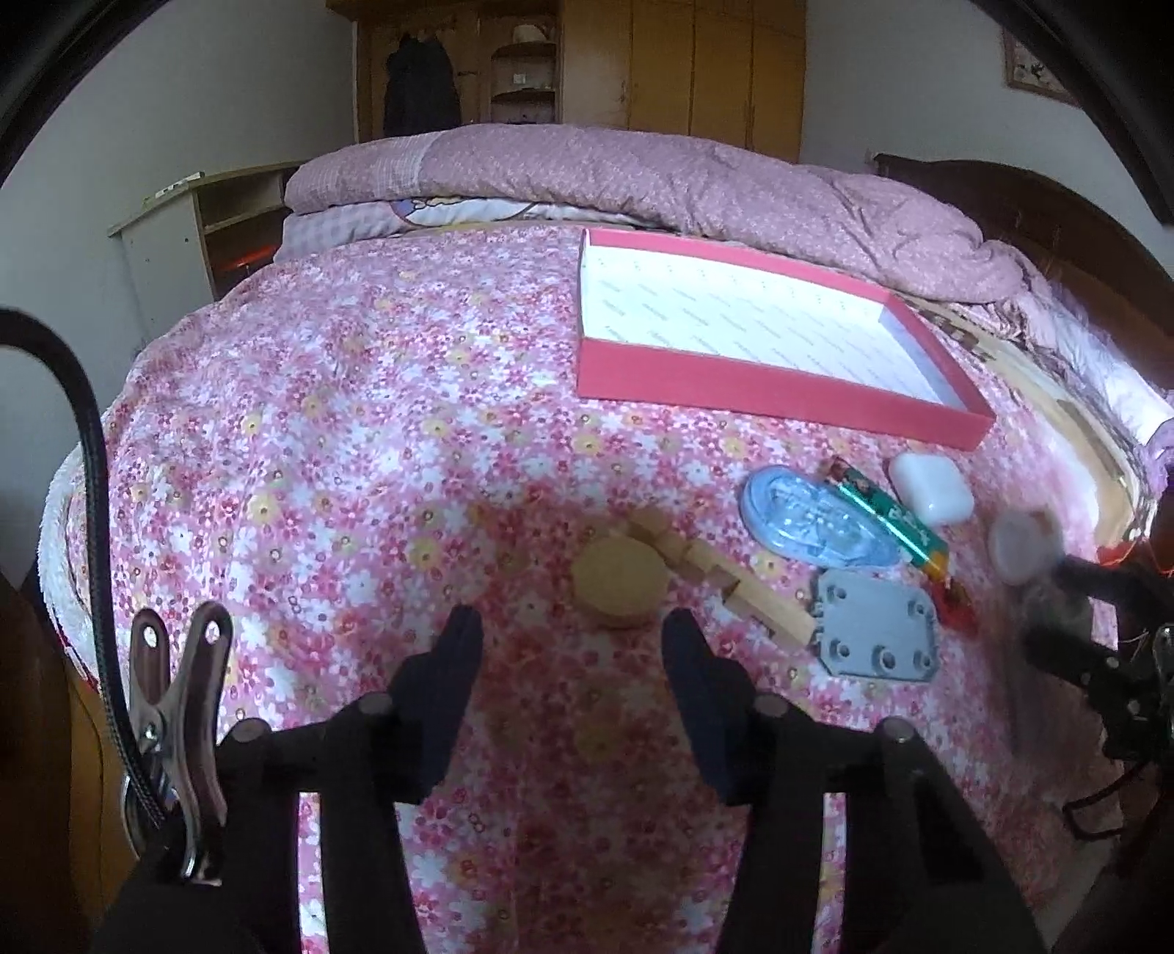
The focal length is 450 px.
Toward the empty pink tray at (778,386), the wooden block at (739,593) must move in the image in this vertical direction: up.
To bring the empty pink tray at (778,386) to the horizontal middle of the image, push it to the left.
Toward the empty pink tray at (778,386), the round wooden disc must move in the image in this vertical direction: up.
